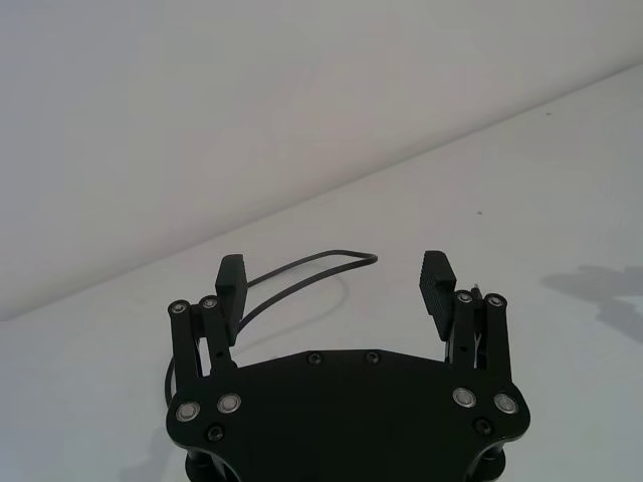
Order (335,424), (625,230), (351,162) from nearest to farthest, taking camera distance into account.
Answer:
(335,424)
(625,230)
(351,162)

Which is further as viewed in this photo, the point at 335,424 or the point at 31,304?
the point at 31,304

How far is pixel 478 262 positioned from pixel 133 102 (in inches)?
16.40

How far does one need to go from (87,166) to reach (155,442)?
1.006ft

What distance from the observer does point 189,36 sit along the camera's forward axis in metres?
0.440

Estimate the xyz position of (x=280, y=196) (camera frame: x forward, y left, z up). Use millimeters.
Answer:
(566, 57, 66)

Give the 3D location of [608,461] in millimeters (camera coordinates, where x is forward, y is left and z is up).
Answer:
(239, -176, -134)

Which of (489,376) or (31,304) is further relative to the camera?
(31,304)

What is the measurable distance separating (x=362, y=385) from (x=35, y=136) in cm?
46.1

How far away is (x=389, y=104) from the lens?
1.919 ft

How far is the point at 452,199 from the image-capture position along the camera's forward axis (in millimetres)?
509

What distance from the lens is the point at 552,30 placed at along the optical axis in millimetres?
649

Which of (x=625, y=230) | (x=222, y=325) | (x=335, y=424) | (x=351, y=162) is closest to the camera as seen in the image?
(x=335, y=424)

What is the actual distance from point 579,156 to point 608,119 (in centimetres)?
11.8

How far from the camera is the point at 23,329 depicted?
46.0 cm

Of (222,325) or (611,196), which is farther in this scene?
(611,196)

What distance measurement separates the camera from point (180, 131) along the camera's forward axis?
476mm

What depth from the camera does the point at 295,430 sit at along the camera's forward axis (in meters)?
0.102

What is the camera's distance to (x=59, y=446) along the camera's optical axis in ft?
1.151

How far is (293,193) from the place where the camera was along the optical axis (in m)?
0.573

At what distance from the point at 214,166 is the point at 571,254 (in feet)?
1.372

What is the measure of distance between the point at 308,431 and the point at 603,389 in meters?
0.269

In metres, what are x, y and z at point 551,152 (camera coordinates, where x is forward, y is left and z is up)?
(0.547, -0.322, 0.127)
